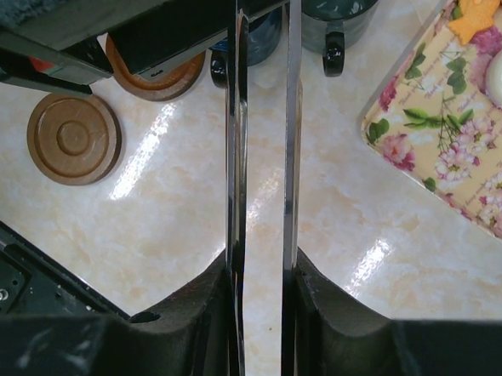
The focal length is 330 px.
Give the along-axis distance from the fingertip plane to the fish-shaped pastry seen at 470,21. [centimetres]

26.6 cm

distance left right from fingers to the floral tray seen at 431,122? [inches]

Right: 6.7 in

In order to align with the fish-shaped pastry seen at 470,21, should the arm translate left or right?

Right

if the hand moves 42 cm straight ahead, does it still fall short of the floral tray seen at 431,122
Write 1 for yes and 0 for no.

0

